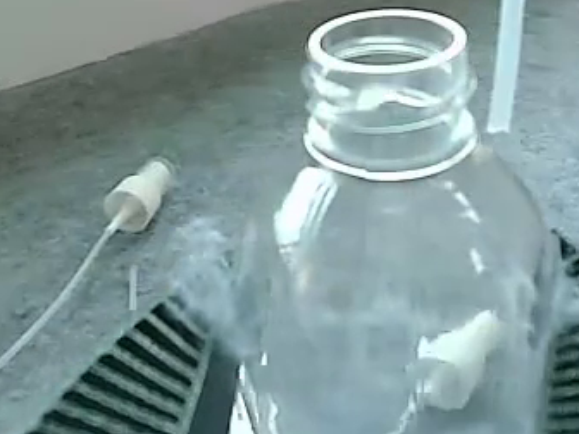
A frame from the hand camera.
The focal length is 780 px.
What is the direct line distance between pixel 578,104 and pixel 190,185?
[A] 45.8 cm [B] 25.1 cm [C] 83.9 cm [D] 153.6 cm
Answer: B
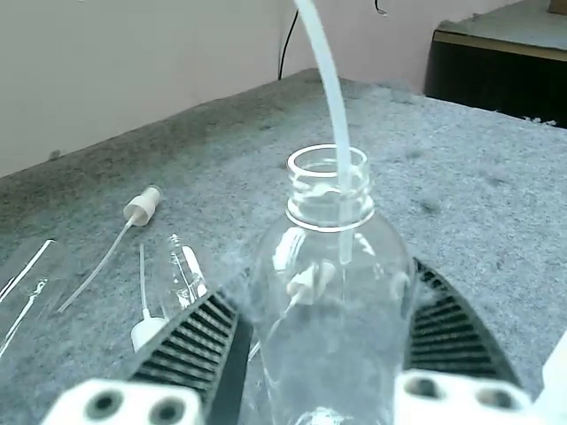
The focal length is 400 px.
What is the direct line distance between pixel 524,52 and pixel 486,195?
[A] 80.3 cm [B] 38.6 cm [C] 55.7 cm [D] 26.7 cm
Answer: A
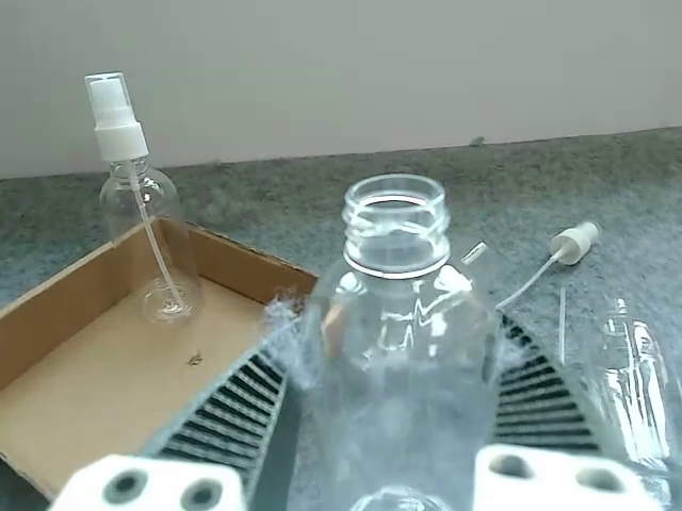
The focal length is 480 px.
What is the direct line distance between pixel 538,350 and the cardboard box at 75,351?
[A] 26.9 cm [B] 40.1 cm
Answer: A
